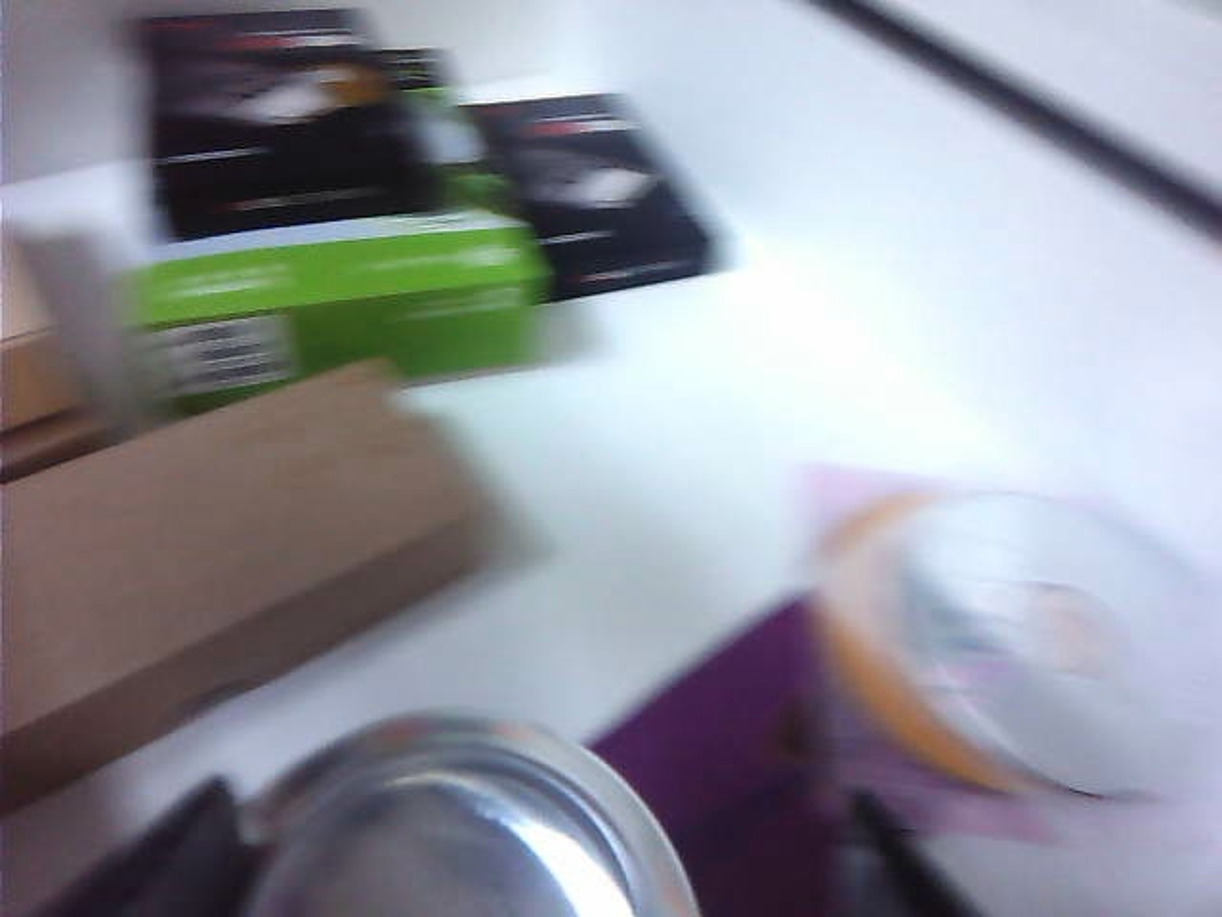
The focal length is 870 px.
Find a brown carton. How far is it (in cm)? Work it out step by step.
Position in the image: (212, 554)
Edge pixels: (133, 440), (258, 683)
Size in the image = sqrt((258 - 133)**2 + (683 - 440)**2) = 273 px
Physical size ~ 8.5 cm
Depth = focal length * physical size / size in the image = 870 * 8.5 / 273 = 27.1 cm
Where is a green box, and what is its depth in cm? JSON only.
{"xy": [335, 295], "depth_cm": 31.8}
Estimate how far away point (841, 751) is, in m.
0.266
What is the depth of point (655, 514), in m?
0.318
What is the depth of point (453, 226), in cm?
35.1
